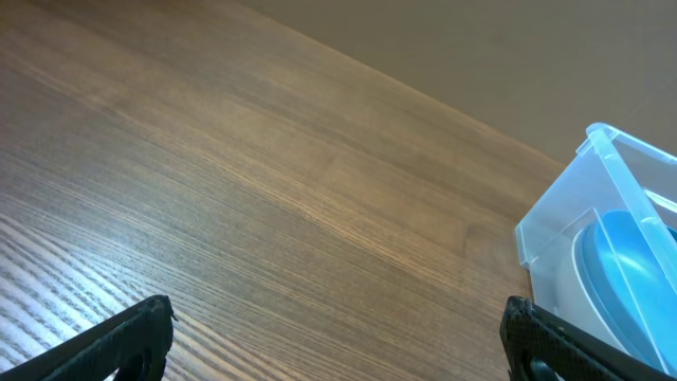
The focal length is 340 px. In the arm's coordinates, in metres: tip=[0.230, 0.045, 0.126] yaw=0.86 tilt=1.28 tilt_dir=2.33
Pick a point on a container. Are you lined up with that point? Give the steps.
Container: pixel (596, 231)
Going straight down, the gripper lands: below the picture
Error right in the picture ~ 0.235 m
Error up in the picture ~ 0.131 m
Picture right, in the arm's axes = (cos(yaw), sin(yaw)) = (cos(0.86), sin(0.86)) = (0.652, 0.758)
Picture up, in the arm's axes = (-sin(yaw), cos(yaw)) = (-0.758, 0.652)
Move = error right * picture right + error up * picture up = 0.235 * (0.652, 0.758) + 0.131 * (-0.758, 0.652) = (0.054, 0.264) m
New position = tip + move = (0.230, 0.045) + (0.054, 0.264) = (0.284, 0.309) m
Length of the move = sqrt(0.054**2 + 0.264**2) = 0.269 m
Lined up (within 0.02 m)? 0.269 >= 0.02, so no
